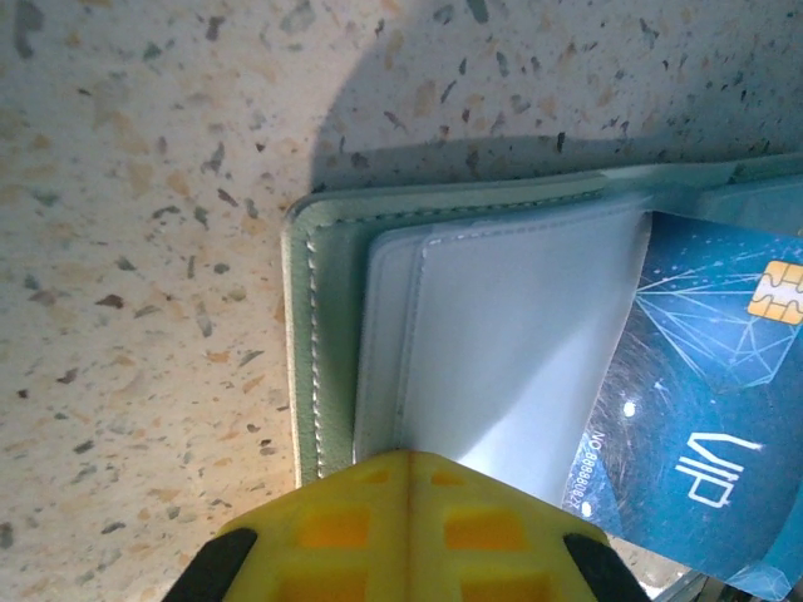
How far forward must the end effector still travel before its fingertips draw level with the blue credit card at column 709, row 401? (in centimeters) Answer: Still 1.4 cm.
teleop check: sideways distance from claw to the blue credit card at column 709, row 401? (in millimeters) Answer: Approximately 63 mm right.
